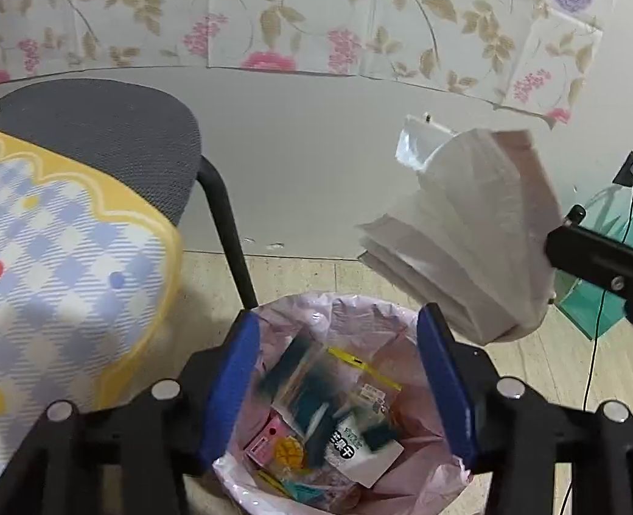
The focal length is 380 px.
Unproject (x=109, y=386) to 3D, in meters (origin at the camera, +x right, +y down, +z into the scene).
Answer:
(-0.119, 0.076, 0.183)

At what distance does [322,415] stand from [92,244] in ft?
1.151

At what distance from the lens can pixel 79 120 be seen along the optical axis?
25.2cm

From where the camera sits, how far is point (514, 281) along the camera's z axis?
5.97 inches

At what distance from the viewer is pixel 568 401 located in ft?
2.030

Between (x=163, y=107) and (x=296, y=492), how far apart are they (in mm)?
440

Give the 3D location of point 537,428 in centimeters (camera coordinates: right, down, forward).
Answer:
(4.4, 3.6, 6.1)

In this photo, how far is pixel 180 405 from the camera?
0.075m

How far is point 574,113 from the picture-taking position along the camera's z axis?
0.508 m

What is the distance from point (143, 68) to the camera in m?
0.452

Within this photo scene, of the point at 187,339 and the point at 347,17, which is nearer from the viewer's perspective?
the point at 347,17

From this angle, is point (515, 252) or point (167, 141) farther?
point (167, 141)

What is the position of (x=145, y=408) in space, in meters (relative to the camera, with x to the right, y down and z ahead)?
(-0.037, 0.034, 0.072)

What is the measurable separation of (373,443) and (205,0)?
59.2 centimetres

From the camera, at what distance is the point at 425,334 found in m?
0.109

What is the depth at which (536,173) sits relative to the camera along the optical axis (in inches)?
4.80

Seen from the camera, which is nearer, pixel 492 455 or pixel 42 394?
pixel 492 455

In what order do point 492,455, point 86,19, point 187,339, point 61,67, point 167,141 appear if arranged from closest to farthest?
point 492,455
point 167,141
point 86,19
point 61,67
point 187,339

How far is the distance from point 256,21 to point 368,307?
38.4cm

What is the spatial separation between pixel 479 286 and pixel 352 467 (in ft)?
1.118

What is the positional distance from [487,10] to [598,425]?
0.528 meters

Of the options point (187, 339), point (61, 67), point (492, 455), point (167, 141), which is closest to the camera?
point (492, 455)

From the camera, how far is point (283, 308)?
38.7 cm
